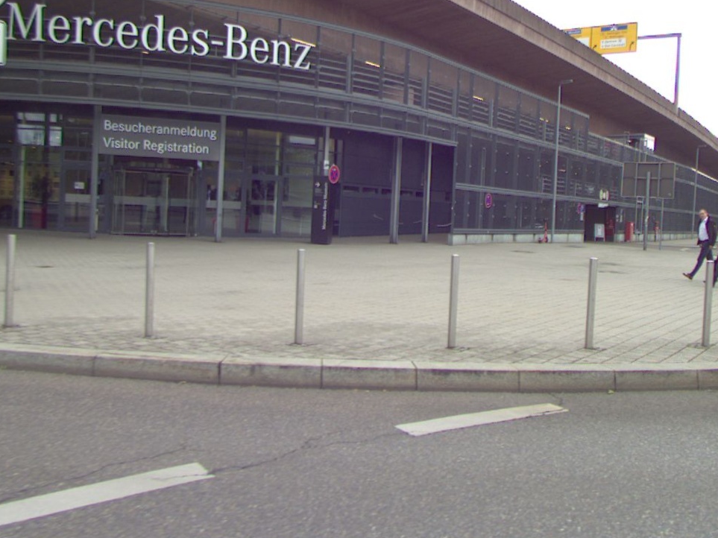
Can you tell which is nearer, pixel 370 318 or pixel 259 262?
pixel 370 318

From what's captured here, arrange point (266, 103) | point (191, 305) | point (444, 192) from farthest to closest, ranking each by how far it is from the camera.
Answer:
point (444, 192), point (266, 103), point (191, 305)

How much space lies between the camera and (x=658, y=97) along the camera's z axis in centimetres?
5937

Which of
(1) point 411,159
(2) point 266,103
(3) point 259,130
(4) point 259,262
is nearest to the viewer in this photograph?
(4) point 259,262

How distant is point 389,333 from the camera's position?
25.7 feet

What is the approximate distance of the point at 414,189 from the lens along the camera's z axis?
116 feet

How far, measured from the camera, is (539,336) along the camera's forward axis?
802cm

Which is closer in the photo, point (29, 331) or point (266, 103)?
point (29, 331)

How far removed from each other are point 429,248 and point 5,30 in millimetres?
19891

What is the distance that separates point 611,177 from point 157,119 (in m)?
32.9

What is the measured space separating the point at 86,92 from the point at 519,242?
785 inches

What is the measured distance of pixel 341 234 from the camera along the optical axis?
30615 mm

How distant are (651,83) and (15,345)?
59072 millimetres

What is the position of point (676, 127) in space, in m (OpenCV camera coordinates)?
(31.82, -13.60, 73.62)

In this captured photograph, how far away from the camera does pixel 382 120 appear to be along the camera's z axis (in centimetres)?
2582

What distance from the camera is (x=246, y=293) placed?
445 inches

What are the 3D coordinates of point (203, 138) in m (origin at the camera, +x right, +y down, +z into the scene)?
(-5.00, -4.06, 23.66)

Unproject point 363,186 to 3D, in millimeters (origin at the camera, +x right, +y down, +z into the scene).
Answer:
(200, -3465, 31963)

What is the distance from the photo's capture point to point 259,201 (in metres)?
33.0

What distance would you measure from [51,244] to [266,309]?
13.0 meters

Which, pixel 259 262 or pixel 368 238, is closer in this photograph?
pixel 259 262

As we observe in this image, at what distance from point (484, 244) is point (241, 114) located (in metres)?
12.8

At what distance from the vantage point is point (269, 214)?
3169 centimetres
